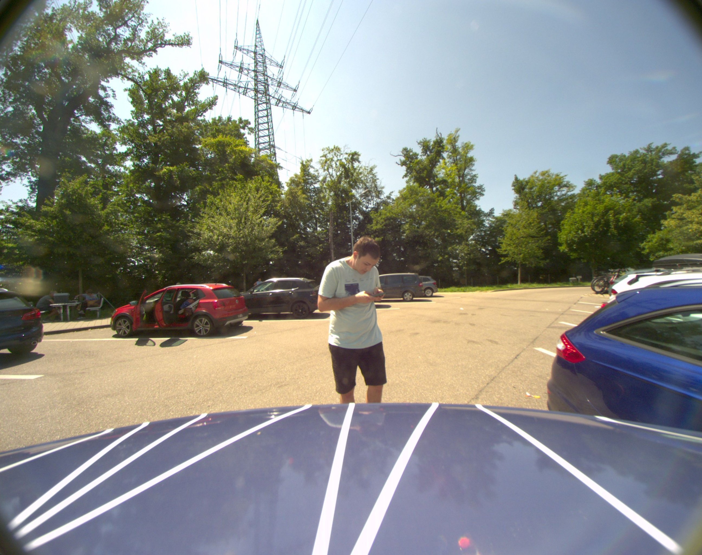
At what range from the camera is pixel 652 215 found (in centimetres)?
4521

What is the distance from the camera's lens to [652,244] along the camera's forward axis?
98.8ft

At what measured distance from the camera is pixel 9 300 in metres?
5.25

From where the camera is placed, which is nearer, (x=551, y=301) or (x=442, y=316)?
(x=442, y=316)

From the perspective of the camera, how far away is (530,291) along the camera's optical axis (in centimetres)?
2115

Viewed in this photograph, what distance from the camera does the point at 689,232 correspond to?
14217mm

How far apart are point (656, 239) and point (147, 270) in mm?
54244

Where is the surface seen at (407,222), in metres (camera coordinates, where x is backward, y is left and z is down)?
(-29.70, -6.63, -6.99)

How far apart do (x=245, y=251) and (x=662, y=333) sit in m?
16.6

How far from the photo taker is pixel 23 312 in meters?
5.36

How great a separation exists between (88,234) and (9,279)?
9.12 meters

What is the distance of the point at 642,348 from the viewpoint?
4.60ft

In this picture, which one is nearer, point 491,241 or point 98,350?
point 98,350

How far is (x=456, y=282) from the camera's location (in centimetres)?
3473

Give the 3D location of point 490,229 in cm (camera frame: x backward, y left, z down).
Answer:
(-3515, -1974, -716)

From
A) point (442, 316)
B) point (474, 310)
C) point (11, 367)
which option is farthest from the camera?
point (474, 310)

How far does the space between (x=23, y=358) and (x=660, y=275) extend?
56.2 ft

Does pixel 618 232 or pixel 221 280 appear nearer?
pixel 221 280

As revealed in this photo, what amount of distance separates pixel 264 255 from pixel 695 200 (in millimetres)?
25385

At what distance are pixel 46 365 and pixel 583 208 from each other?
37363 mm

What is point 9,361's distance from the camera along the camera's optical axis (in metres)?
5.66

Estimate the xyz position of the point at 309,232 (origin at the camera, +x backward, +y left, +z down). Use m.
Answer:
(-28.82, 5.00, -5.54)

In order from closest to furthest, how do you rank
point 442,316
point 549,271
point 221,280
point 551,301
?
1. point 442,316
2. point 551,301
3. point 221,280
4. point 549,271
